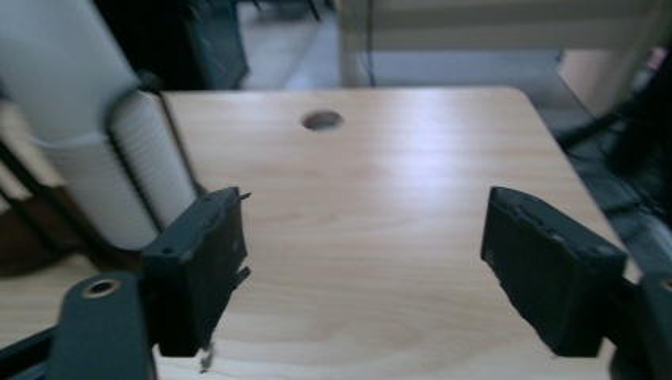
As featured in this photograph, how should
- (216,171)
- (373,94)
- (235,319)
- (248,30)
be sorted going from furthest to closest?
1. (248,30)
2. (373,94)
3. (216,171)
4. (235,319)

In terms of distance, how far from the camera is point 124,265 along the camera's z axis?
25.7 centimetres

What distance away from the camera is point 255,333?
0.220m

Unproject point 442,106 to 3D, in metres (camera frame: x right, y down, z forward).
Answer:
(0.133, -0.102, 0.422)

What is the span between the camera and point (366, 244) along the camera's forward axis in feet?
0.880

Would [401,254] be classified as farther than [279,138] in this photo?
No

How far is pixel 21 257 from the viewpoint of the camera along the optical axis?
0.273 meters

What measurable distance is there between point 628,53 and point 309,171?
164.3 cm

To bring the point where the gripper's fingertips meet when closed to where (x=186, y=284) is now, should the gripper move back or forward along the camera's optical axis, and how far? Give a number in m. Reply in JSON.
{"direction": "back", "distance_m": 0.047}

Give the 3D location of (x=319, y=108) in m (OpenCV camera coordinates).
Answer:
(-0.020, -0.105, 0.445)

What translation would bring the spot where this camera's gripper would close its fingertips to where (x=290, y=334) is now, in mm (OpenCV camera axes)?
(-37, 85, 105)

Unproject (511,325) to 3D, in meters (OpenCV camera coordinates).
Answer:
(0.109, 0.084, 0.211)

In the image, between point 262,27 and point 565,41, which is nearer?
point 565,41

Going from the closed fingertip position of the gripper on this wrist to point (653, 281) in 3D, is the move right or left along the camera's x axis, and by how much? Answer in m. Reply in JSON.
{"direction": "right", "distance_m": 0.046}

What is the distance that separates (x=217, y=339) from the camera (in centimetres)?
21.8

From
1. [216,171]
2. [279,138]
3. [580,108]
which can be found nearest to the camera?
[216,171]

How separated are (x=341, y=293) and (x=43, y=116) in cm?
21.0

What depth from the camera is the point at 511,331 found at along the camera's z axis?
8.20 inches

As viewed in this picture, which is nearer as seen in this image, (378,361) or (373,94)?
(378,361)

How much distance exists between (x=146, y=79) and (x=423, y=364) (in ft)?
0.819

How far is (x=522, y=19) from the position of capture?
1.317 metres

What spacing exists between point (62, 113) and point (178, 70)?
1388mm

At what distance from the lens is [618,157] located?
120.3 cm

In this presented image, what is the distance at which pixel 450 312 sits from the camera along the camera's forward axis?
22.0 centimetres

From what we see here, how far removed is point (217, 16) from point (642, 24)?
1.825 meters

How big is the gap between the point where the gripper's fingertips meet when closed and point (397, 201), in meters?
0.194

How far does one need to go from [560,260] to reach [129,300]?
0.080m
